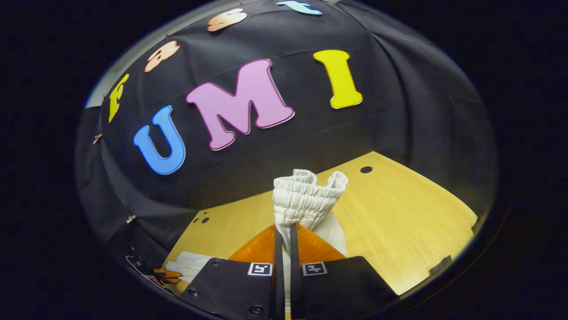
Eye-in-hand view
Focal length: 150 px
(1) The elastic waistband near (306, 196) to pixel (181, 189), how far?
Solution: 0.721 m
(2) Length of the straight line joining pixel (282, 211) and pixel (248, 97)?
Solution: 0.463 m
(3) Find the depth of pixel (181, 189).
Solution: 0.583 m
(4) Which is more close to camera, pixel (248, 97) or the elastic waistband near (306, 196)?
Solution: the elastic waistband near (306, 196)
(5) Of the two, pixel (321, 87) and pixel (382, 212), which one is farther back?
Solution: pixel (321, 87)
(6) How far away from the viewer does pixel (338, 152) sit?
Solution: 0.649 m
